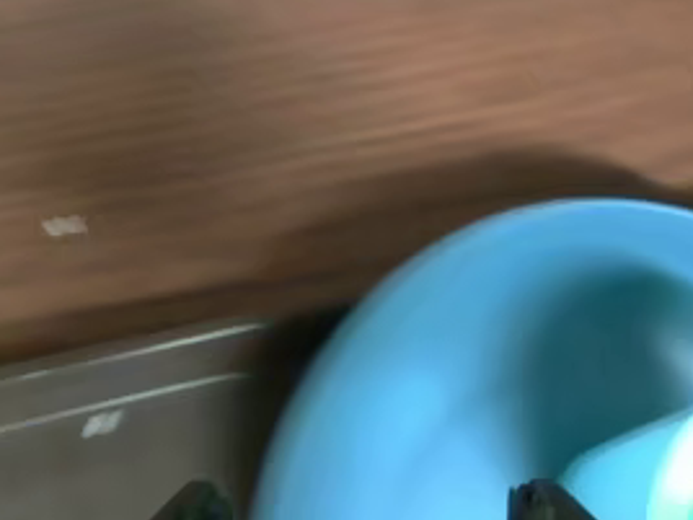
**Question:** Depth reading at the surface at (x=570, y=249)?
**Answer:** 25.0 cm

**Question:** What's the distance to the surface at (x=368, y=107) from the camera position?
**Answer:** 28.8 cm

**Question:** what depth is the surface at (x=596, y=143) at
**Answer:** 29.9 cm

